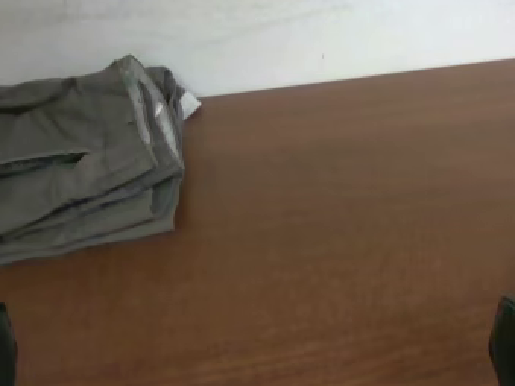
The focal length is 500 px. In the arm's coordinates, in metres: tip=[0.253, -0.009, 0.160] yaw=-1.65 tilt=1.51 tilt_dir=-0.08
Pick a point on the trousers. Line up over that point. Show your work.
Trousers: at (29, 187)
Spot straight below the gripper: below the image
Error right in the image ≈ -0.197 m
Error up in the image ≈ 0.268 m
Image right, in the arm's axes = (cos(yaw), sin(yaw)) = (cos(-1.65), sin(-1.65)) = (-0.079, -0.997)
Image up, in the arm's axes = (-sin(yaw), cos(yaw)) = (0.997, -0.079)
Move = error right × image right + error up × image up = -0.197 × (-0.079, -0.997) + 0.268 × (0.997, -0.079) = (0.283, 0.175) m
New position = tip + move = (0.253, -0.009) + (0.283, 0.175) = (0.536, 0.166) m
Length of the move = √(0.283² + 0.175²) = 0.333 m
Lined up before the move (within 0.02 m)? 0.333 ≥ 0.02, so no
